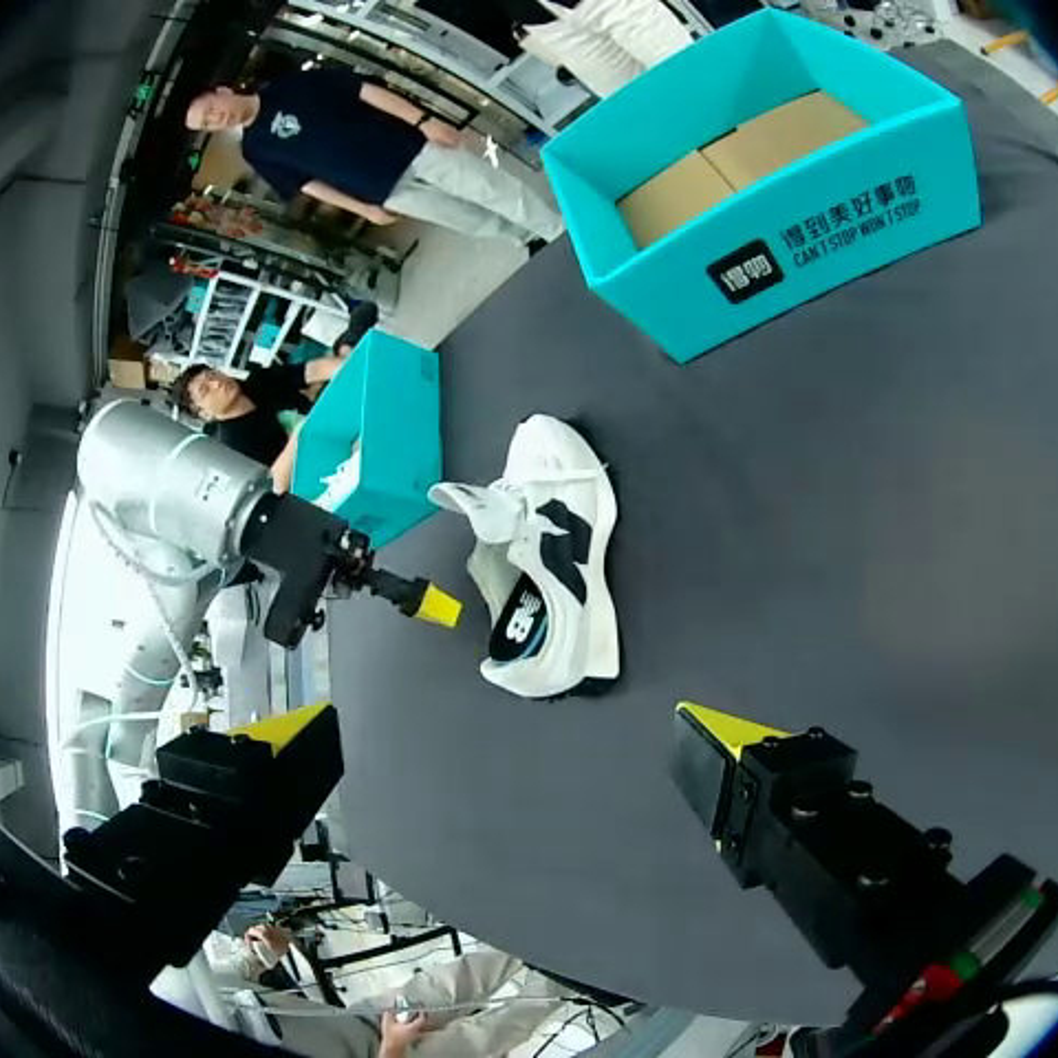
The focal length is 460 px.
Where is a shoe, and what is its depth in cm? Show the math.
Position in the image: (552, 563)
Endpoints: (475, 577), (610, 538)
Size in pixels = sqrt((610 - 475)^2 + (577 - 538)^2) = 141 px
Actual size ≈ 13.5 cm
Depth = focal length * actual size / size in pixels = 460 * 13.5 / 141 = 44.0 cm
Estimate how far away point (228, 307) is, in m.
2.776
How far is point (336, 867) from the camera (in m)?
1.559
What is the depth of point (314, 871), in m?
1.694
